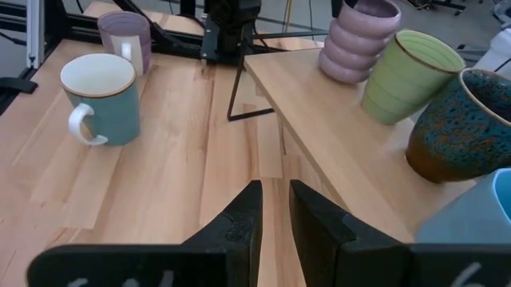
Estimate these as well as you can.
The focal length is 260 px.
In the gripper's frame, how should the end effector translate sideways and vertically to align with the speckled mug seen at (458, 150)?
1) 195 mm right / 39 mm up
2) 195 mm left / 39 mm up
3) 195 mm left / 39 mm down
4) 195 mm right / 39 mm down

4

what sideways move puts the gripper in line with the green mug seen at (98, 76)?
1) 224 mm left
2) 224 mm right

1

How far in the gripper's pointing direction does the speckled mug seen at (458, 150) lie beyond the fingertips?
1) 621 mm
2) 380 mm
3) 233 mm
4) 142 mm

4

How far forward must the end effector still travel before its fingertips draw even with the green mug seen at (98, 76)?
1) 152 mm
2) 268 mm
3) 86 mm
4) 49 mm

2

